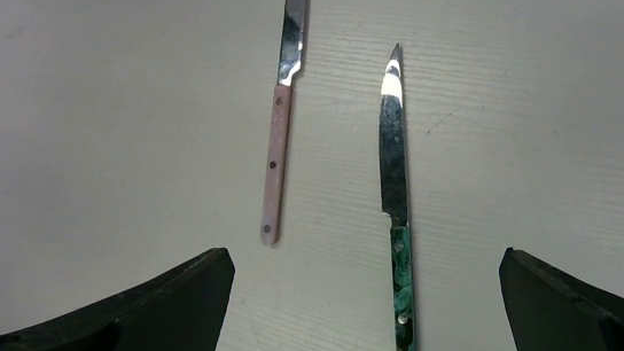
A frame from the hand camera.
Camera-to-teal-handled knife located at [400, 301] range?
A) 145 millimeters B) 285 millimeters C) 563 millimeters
B
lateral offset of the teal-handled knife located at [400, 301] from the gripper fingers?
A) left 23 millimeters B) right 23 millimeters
B
